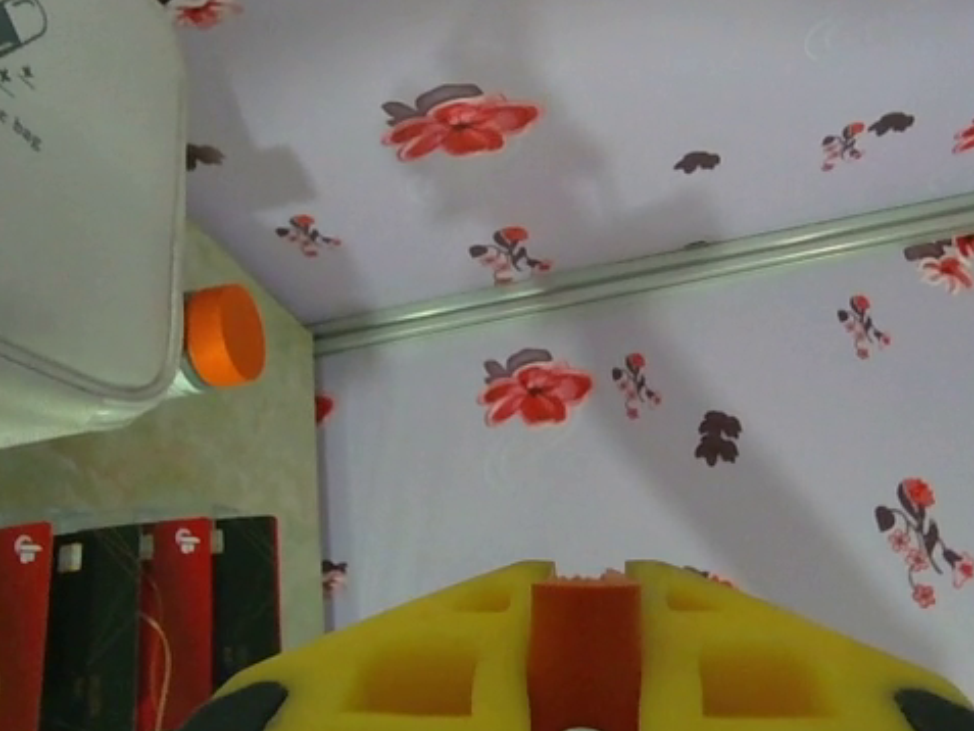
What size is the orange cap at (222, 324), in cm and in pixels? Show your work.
Real span: about 5.0 cm
Endpoints: (216, 286), (232, 385)
Apparent span = sqrt((232 - 216)^2 + (385 - 286)^2) = 100 px
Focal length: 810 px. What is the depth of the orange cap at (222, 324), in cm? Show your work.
Distance = focal length * real span / apparent span = 810 * 5.0 / 100 = 40.5 cm
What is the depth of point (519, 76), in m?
0.583
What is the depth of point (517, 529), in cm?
78.8
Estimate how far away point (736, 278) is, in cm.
86.8
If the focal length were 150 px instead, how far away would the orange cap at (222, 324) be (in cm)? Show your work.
Distance = focal length * real span / apparent span = 150 * 5.0 / 100 = 7.5 cm
